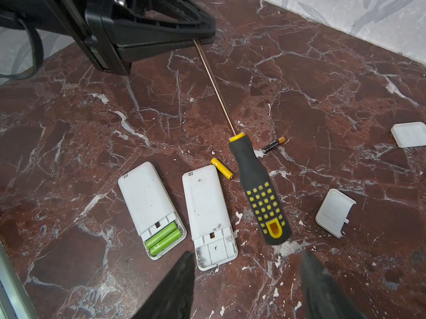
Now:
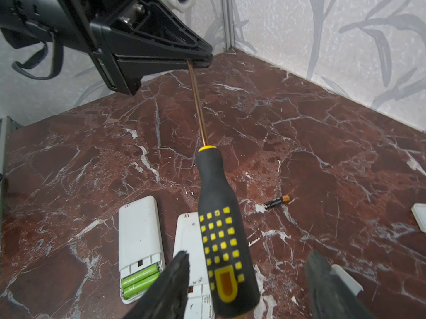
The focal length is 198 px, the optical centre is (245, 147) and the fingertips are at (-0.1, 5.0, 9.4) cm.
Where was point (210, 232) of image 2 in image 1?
[258, 200]
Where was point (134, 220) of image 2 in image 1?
[137, 188]
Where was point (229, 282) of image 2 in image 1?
[276, 227]
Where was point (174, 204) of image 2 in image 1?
[173, 165]
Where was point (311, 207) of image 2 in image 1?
[305, 143]
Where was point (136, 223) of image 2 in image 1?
[141, 191]
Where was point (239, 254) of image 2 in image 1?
[279, 210]
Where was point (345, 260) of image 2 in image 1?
[339, 183]
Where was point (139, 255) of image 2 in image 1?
[155, 218]
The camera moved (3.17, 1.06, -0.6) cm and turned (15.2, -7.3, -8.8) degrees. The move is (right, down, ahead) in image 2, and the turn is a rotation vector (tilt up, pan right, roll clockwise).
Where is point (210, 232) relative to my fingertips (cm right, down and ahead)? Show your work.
Match in image 1: (258, 200)
Lens distortion: small
Corrected for the turn = (258, 200) rotated by (-15.2, 7.3, 8.8) degrees = (273, 267)
Disparity in x = 273 - 210 = 63 px
Pixels from centre = 273 - 245 = 28 px
Depth = (focal length · move right - pixels from centre · move ahead) / disparity = (198 · 3.17 - 28 · (-0.6)) / 63 = (627.66 - (-16.8)) / 63 = 644.46 / 63 = 10.2 cm
Right of the camera ≈ -1.8 cm
Down from the camera ≈ 4.1 cm
From the fingertips = (right, down, depth) - fingertips = (-1.8, 4.1, 10.2) - (-0.1, 5.0, 9.4) = (-1.7, -0.9, 0.8) cm
Would closing now pinch that exact spot? maybe
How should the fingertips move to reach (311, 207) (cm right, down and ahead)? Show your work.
Match in image 1: (305, 143)
Lens distortion: small
Corrected for the turn = (305, 143) rotated by (-15.2, 7.3, 8.8) degrees = (332, 210)
Disparity in x = 332 - 311 = 21 px
Pixels from centre = 332 - 245 = 87 px
Depth = (focal length · move right - pixels from centre · move ahead) / disparity = (198 · 3.17 - 87 · (-0.6)) / 21 = (627.66 - (-52.2)) / 21 = 679.86 / 21 = 32.4 cm
Right of the camera ≈ 10.9 cm
Down from the camera ≈ 9.2 cm
From the fingertips = (right, down, depth) - fingertips = (10.9, 9.2, 32.4) - (-0.1, 5.0, 9.4) = (11.0, 4.2, 23.0) cm
Would closing now pinch that exact spot? no
